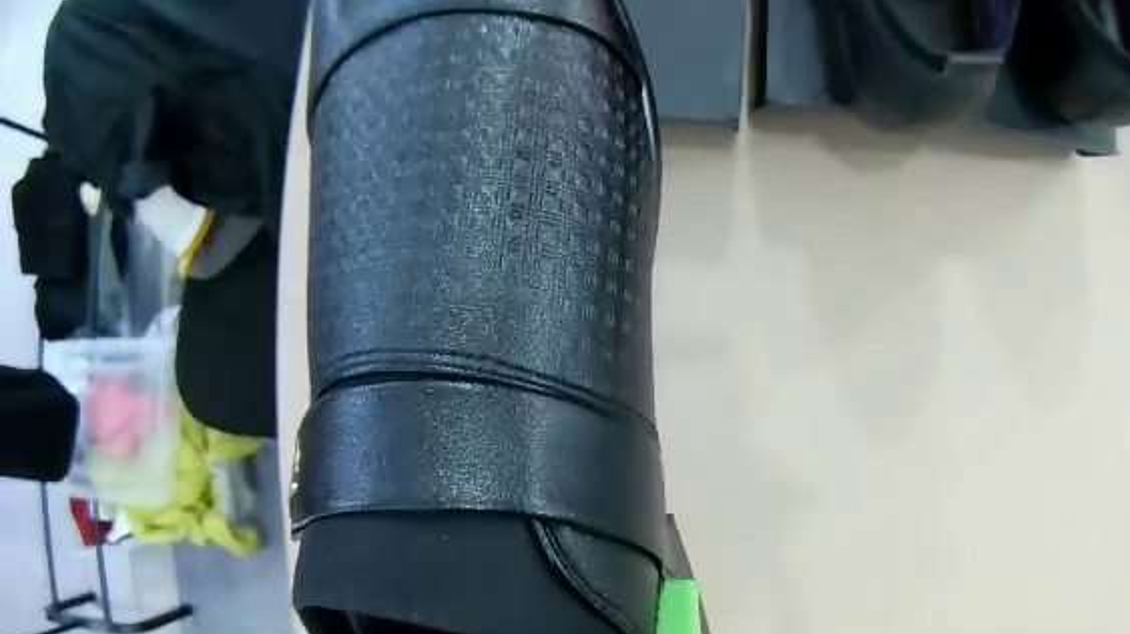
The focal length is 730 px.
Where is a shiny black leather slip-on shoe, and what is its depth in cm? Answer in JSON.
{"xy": [478, 506], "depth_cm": 10.2}
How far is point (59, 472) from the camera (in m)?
1.09
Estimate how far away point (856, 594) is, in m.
0.42
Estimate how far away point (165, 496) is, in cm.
122.2
